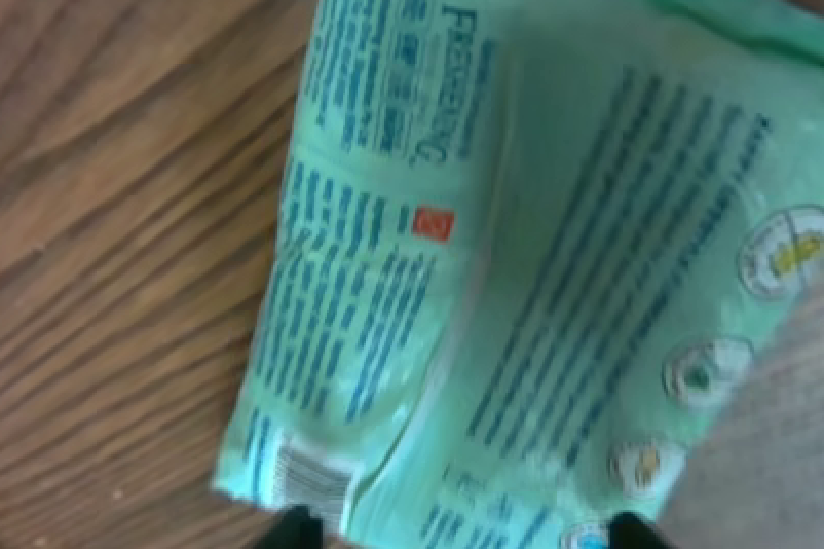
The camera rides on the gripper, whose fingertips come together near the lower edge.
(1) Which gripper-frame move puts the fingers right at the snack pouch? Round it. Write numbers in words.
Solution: right one centimetre / up five centimetres / forward two centimetres
